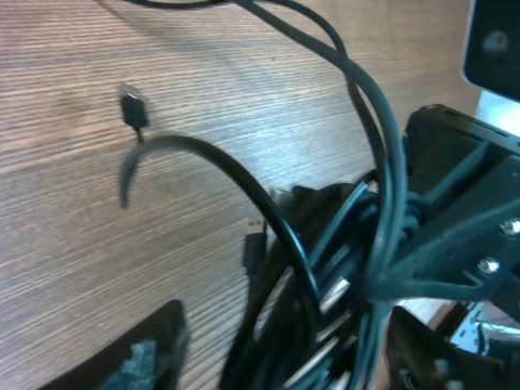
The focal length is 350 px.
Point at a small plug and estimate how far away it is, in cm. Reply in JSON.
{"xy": [133, 107], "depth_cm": 22.8}
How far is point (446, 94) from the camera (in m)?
0.52
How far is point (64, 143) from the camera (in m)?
0.20
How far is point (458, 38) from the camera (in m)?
0.55
